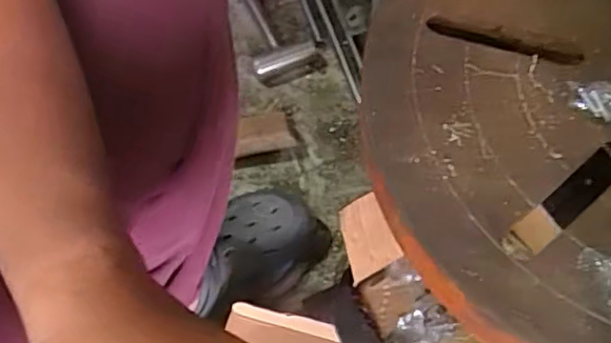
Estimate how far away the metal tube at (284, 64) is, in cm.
97.2
